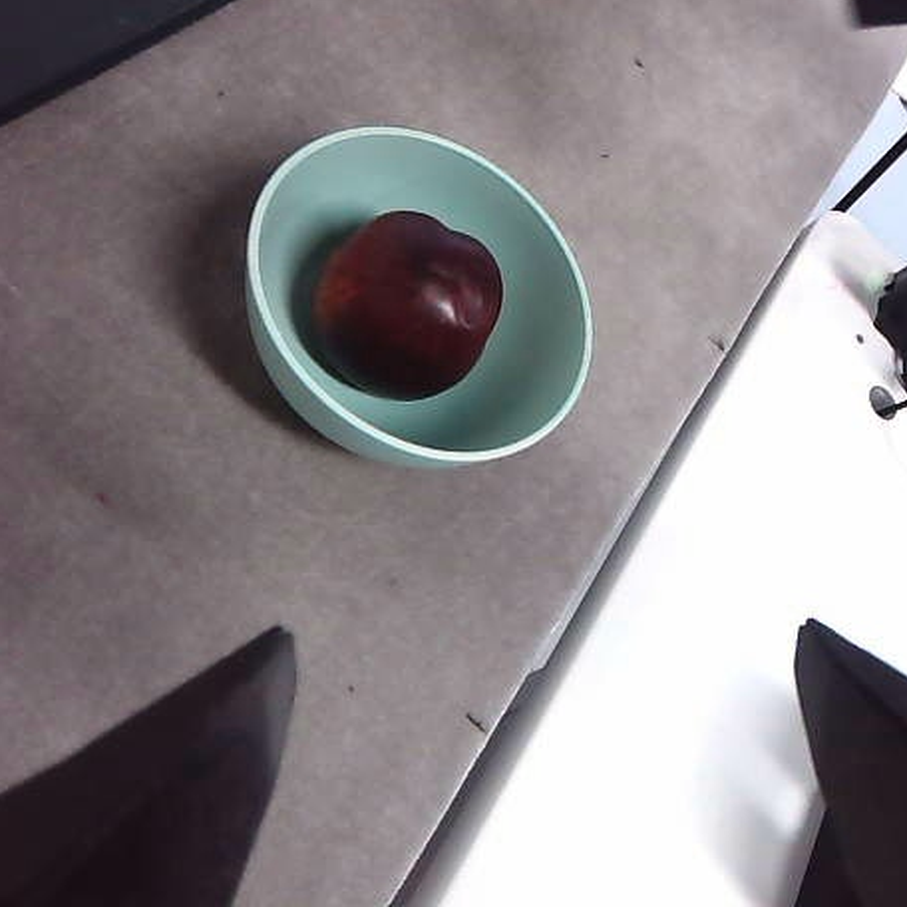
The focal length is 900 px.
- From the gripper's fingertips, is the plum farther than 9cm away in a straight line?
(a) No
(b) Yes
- (b)
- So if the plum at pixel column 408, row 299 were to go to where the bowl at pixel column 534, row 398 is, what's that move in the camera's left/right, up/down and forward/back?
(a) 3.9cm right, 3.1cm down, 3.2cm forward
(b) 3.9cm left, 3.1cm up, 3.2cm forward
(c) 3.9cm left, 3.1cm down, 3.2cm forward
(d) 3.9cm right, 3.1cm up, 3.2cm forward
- (a)
